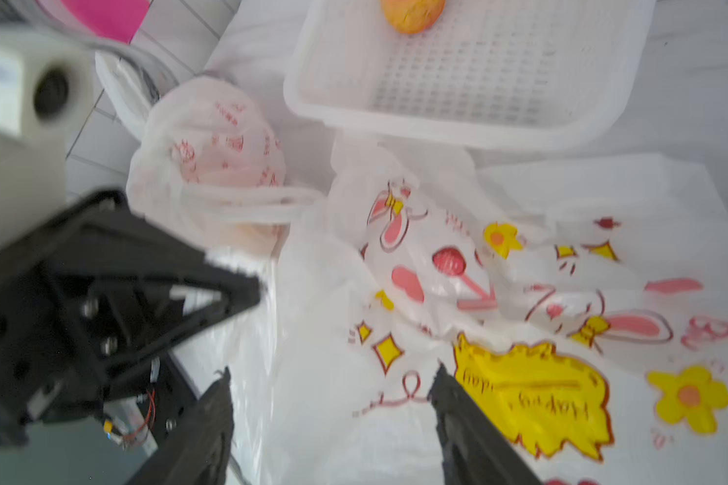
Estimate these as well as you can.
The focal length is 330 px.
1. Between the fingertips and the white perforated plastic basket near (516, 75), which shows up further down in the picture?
In the picture, the fingertips appear further down.
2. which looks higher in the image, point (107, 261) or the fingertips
Point (107, 261) is higher in the image.
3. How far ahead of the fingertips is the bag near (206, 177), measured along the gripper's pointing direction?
Approx. 26.4 centimetres.
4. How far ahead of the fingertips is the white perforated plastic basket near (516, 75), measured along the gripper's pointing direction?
Approx. 28.8 centimetres.
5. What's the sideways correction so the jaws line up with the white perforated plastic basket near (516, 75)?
From here, 18.2 centimetres to the right.
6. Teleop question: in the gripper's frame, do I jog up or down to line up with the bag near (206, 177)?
You'd move down.
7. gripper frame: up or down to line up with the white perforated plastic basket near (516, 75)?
It's up in the gripper's frame.
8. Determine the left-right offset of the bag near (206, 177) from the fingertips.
Maybe 13.7 centimetres to the left.
